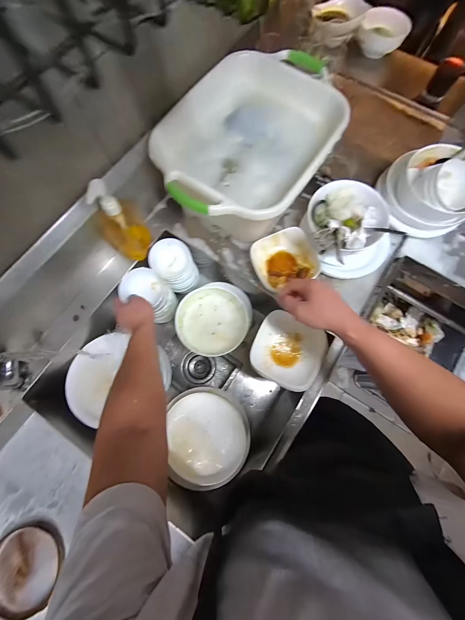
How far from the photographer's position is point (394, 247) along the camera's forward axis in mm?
643

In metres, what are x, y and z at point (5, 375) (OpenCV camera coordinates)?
(-0.489, 0.142, 0.505)

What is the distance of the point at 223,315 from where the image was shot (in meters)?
0.670

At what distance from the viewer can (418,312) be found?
87.9 centimetres

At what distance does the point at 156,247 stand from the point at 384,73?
40.93 inches

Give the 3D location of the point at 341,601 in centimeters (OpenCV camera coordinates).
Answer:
(6.9, 18.5, 14.9)

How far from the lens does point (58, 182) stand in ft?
1.419

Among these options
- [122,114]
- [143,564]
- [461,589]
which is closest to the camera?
[461,589]

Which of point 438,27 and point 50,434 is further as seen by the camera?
point 438,27

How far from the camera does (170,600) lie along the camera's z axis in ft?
0.585

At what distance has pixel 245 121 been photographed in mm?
595

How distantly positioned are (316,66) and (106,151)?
20.63 inches

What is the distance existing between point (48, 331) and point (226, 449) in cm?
54.9

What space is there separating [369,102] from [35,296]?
3.604 feet

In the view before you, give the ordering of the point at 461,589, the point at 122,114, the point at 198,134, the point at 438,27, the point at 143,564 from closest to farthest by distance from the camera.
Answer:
the point at 461,589 → the point at 143,564 → the point at 122,114 → the point at 198,134 → the point at 438,27

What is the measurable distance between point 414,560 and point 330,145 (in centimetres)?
63.2

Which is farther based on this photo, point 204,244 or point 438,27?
point 438,27

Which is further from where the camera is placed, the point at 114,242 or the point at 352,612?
the point at 114,242

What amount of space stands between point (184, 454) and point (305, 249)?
64.7cm

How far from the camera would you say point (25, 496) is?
1.895 ft

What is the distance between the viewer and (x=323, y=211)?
614 millimetres

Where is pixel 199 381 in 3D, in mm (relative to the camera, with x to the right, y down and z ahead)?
(-116, 252, 823)

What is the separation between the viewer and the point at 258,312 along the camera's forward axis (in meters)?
0.754
